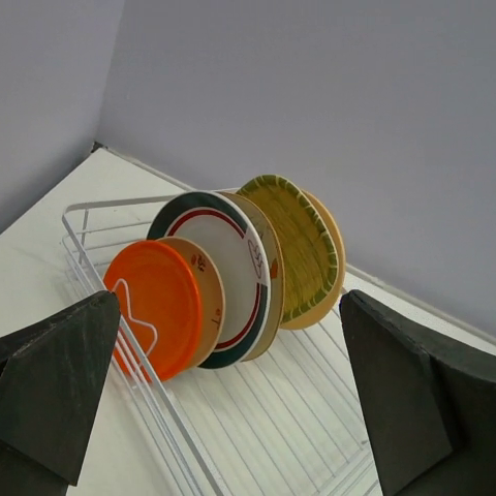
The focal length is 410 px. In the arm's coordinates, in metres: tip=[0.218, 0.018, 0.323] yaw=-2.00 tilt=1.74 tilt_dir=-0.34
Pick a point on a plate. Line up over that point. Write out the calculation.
Plate: at (203, 217)
Going straight down, the gripper lands: below the picture
Offset right in the picture ≈ 0.024 m
Offset up in the picture ≈ 0.261 m
Picture right, in the arm's axes = (cos(yaw), sin(yaw)) = (cos(-2.00), sin(-2.00)) = (-0.416, -0.909)
Picture up, in the arm's axes = (-sin(yaw), cos(yaw)) = (0.909, -0.416)
Move = offset right × picture right + offset up × picture up = 0.024 × (-0.416, -0.909) + 0.261 × (0.909, -0.416) = (0.227, -0.130) m
Target = tip + move = (0.218, 0.018) + (0.227, -0.130) = (0.445, -0.112) m
Length of the move = √(0.227² + (-0.130)²) = 0.262 m
Lined up already (within 0.02 m)? 0.262 ≥ 0.02, so no
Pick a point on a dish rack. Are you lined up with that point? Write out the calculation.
Dish rack: at (271, 424)
Going straight down, the gripper lands: below the picture
Offset right in the picture ≈ 0.183 m
Offset up in the picture ≈ 0.136 m
Picture right, in the arm's axes = (cos(yaw), sin(yaw)) = (cos(-2.00), sin(-2.00)) = (-0.416, -0.909)
Picture up, in the arm's axes = (-sin(yaw), cos(yaw)) = (0.909, -0.416)
Move = offset right × picture right + offset up × picture up = 0.183 × (-0.416, -0.909) + 0.136 × (0.909, -0.416) = (0.047, -0.223) m
Target = tip + move = (0.218, 0.018) + (0.047, -0.223) = (0.265, -0.205) m
Length of the move = √(0.047² + (-0.223)²) = 0.228 m
Lined up (within 0.02 m)? 0.228 ≥ 0.02, so no
